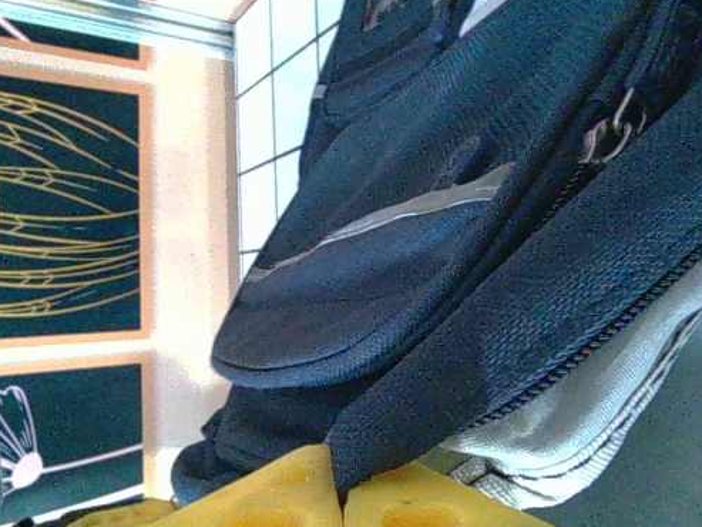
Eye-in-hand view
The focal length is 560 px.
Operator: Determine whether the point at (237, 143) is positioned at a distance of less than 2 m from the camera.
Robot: Yes
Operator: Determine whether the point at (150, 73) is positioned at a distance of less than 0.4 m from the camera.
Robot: No
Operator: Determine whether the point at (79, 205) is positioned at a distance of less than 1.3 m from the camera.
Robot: Yes
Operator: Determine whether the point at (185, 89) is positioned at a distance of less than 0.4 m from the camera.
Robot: No
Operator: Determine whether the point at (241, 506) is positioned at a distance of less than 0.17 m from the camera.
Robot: Yes
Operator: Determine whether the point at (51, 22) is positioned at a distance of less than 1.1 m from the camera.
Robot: Yes
